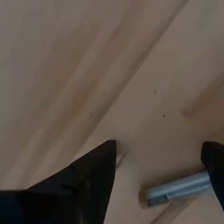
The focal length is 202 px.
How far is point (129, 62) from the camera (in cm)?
8.9
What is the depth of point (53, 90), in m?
0.094
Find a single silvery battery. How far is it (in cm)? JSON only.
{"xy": [177, 189], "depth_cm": 10.1}
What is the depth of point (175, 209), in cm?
10.6
